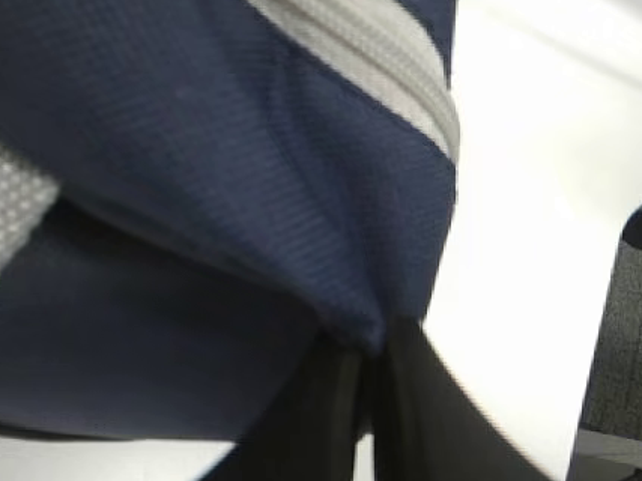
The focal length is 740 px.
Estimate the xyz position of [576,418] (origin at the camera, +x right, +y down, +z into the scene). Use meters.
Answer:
(0.101, 0.070, 0.291)

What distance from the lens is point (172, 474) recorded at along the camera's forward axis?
250 millimetres

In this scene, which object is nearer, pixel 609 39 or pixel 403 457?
pixel 403 457

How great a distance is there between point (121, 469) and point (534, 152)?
0.702ft

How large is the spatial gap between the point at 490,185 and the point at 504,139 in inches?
1.01

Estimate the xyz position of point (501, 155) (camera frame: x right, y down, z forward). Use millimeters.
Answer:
(80, -38, 325)

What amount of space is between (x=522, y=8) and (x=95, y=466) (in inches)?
10.89

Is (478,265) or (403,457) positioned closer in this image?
(403,457)

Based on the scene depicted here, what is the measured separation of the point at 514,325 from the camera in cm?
29.9

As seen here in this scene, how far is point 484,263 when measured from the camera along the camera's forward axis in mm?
305

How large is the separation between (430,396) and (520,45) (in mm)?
293

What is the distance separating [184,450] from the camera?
254mm

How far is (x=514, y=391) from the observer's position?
289 mm

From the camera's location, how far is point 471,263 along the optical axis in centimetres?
30.4

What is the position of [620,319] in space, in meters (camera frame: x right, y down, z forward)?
(0.457, 0.121, 1.116)

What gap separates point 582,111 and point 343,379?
0.288 meters

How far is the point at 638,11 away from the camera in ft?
1.230

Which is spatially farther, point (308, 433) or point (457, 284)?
point (457, 284)

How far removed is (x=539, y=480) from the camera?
7.4cm

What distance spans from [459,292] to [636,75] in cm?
15.7

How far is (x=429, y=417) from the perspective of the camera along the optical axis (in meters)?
0.086
